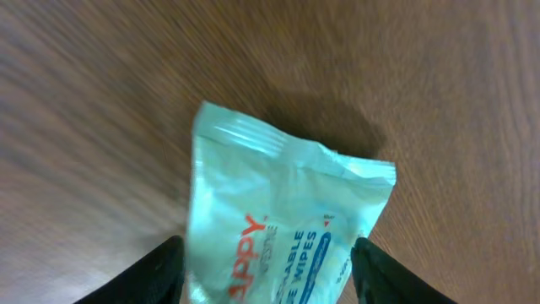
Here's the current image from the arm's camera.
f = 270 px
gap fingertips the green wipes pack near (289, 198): 2 cm
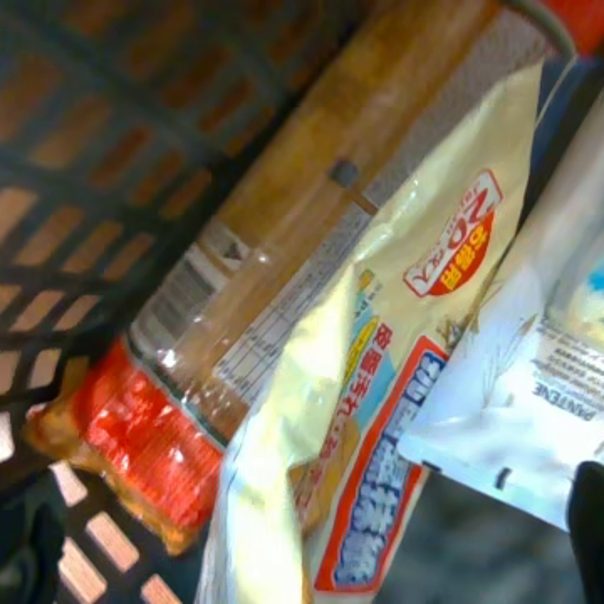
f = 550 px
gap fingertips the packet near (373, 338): 7 cm
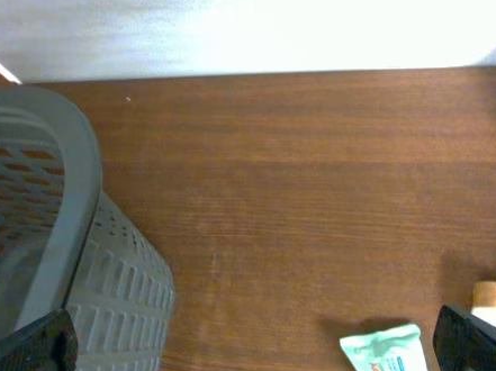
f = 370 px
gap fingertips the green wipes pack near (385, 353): 32 cm
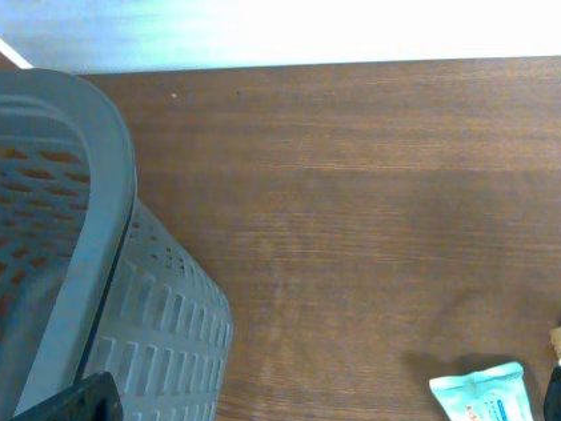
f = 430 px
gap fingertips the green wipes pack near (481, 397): 31 cm
